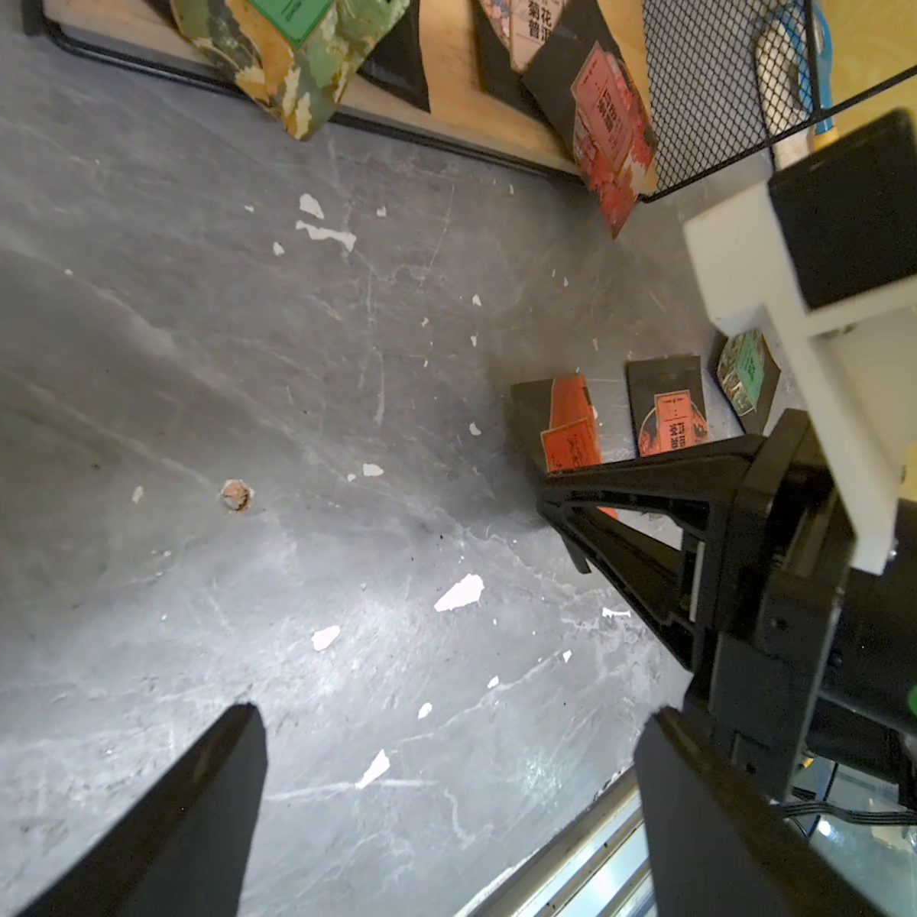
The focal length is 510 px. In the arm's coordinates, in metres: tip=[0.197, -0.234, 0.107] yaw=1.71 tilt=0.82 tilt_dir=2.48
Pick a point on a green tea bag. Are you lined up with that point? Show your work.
Green tea bag: pixel (295, 71)
Going straight down, the gripper lands at: (266, 620)
Offset right in the picture ≈ -0.003 m
Offset up in the picture ≈ 0.163 m
Picture right, in the arm's axes = (cos(yaw), sin(yaw)) = (cos(1.71), sin(1.71)) = (-0.139, 0.990)
Picture up, in the arm's axes = (-sin(yaw), cos(yaw)) = (-0.990, -0.139)
Move = offset right * picture right + offset up * picture up = -0.003 * (-0.139, 0.990) + 0.163 * (-0.990, -0.139) = (-0.161, -0.026) m
Goal = tip + move = (0.197, -0.234) + (-0.161, -0.026) = (0.036, -0.260) m
Length of the move = sqrt((-0.161)^2 + (-0.026)^2) = 0.163 m
Lined up (within 0.02 m)? 0.163 >= 0.02, so no
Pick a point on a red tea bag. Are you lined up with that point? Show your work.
Red tea bag: pixel (570, 433)
Going straight down, the gripper lands at: (266, 620)
Offset right in the picture ≈ 0.143 m
Offset up in the picture ≈ 0.065 m
Picture right, in the arm's axes = (cos(yaw), sin(yaw)) = (cos(1.71), sin(1.71)) = (-0.139, 0.990)
Picture up, in the arm's axes = (-sin(yaw), cos(yaw)) = (-0.990, -0.139)
Move = offset right * picture right + offset up * picture up = 0.143 * (-0.139, 0.990) + 0.065 * (-0.990, -0.139) = (-0.084, 0.133) m
Goal = tip + move = (0.197, -0.234) + (-0.084, 0.133) = (0.113, -0.101) m
Length of the move = sqrt((-0.084)^2 + 0.133^2) = 0.157 m
Lined up (within 0.02 m)? 0.157 >= 0.02, so no
